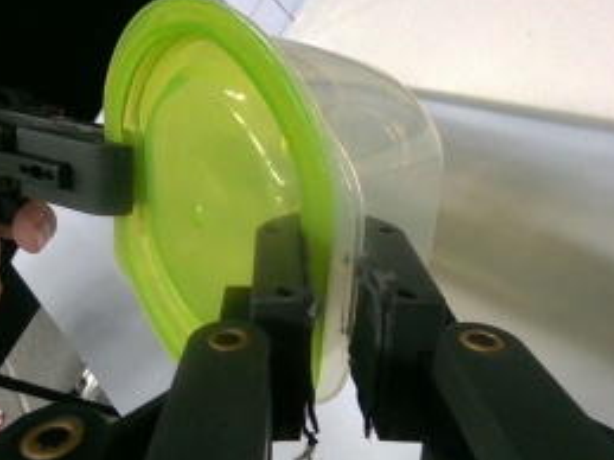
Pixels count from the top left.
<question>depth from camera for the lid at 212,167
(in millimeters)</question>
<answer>132 millimeters.</answer>
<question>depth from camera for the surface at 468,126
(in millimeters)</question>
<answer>260 millimeters.</answer>
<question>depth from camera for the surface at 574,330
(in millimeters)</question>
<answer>199 millimeters.</answer>
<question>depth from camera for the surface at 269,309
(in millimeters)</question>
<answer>75 millimeters.</answer>
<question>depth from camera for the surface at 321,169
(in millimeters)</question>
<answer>93 millimeters.</answer>
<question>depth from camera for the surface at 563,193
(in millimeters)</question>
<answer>221 millimeters.</answer>
